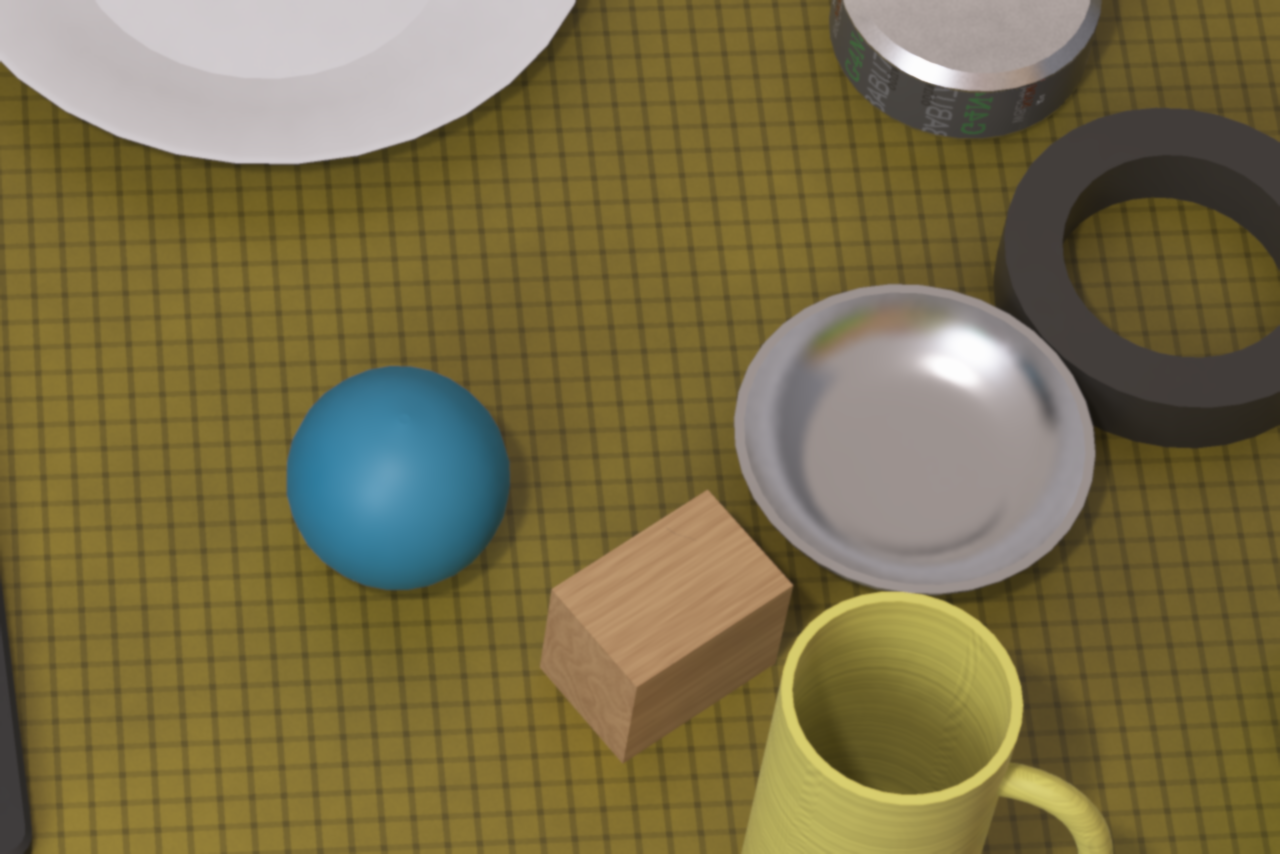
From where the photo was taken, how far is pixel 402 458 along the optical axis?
1586 millimetres

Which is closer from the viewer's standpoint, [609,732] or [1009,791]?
[1009,791]

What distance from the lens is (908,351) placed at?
168.8 cm

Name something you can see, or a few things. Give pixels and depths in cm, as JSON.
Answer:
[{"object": "block", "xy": [665, 626], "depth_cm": 158.5}, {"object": "ball", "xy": [398, 478], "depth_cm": 158.5}]

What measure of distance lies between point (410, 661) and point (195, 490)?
87mm

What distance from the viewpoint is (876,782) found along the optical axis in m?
1.606

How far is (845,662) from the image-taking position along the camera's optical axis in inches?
60.70

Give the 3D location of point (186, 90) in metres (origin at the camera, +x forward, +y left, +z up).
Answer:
(1.716, 0.143, 0.106)

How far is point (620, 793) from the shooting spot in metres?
1.607

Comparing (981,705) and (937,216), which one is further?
(937,216)

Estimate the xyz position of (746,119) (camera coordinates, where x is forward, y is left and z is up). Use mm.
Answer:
(1740, -34, 98)

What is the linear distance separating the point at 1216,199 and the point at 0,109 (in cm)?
38.7

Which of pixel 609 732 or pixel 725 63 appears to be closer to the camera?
pixel 609 732

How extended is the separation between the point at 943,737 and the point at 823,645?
0.063 metres

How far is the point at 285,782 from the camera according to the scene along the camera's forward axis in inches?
62.96

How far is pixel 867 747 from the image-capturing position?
62.56 inches

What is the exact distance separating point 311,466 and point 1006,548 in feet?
0.712

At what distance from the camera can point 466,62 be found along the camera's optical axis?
5.652 ft
